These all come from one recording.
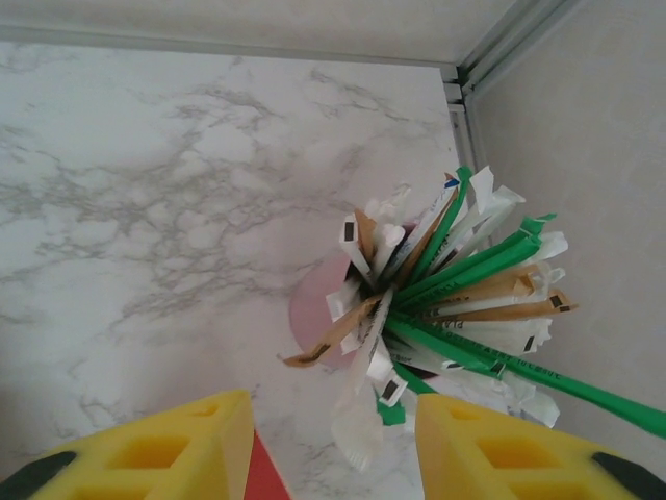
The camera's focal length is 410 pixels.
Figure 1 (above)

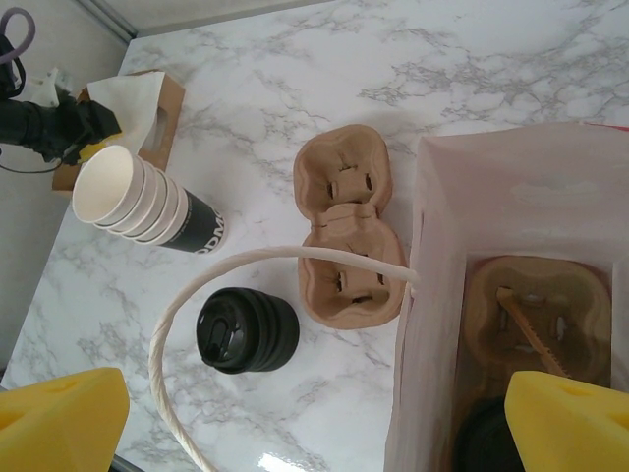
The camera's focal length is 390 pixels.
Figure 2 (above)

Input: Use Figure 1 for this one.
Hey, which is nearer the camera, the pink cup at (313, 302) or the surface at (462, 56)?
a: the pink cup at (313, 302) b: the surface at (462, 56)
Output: a: the pink cup at (313, 302)
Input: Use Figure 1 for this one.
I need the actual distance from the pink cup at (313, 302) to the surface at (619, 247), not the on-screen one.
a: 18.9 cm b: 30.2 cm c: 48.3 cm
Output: b: 30.2 cm
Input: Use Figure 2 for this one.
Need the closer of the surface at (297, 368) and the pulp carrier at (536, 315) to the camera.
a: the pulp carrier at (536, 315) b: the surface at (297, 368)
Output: a: the pulp carrier at (536, 315)
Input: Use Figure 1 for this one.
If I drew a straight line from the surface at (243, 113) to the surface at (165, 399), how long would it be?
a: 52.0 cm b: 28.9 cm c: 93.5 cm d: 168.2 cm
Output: b: 28.9 cm
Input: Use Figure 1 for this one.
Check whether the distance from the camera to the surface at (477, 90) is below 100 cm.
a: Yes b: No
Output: a: Yes
